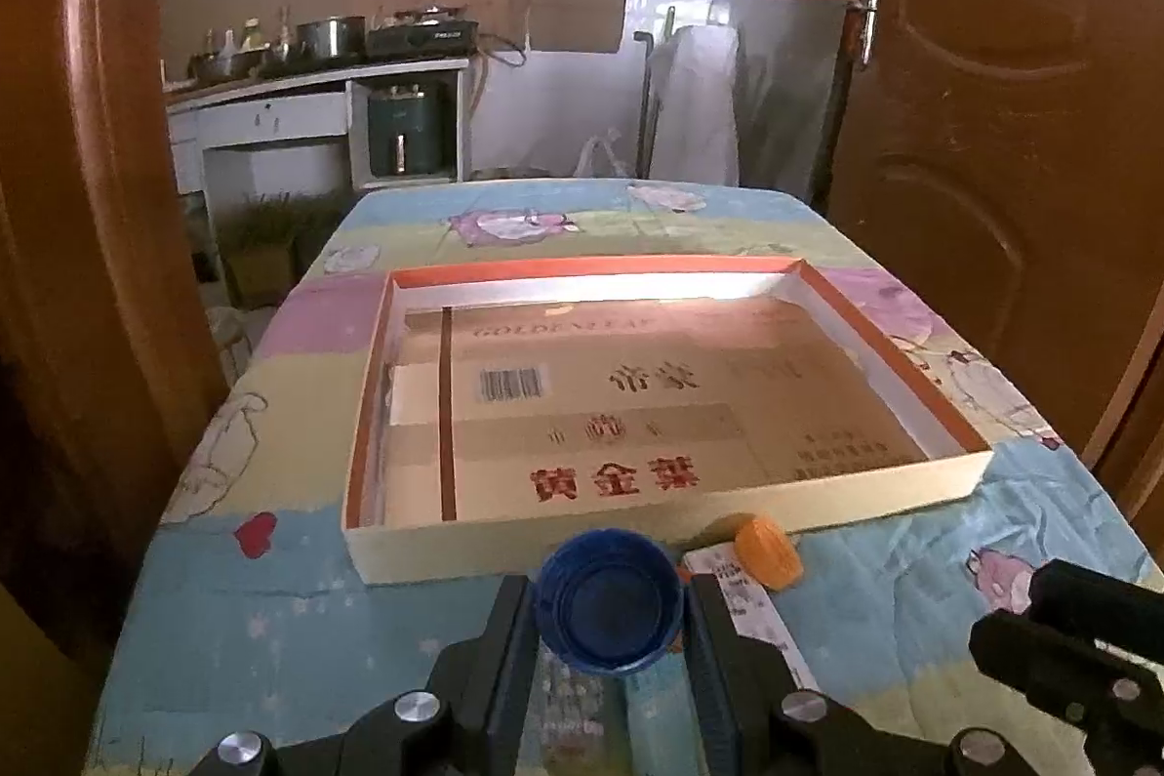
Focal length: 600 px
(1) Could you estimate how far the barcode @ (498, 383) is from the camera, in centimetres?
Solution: I'd estimate 31.3 centimetres.
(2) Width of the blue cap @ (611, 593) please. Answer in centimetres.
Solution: Just about 2.9 centimetres.
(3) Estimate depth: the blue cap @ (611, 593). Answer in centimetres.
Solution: Looks like 11.5 centimetres.
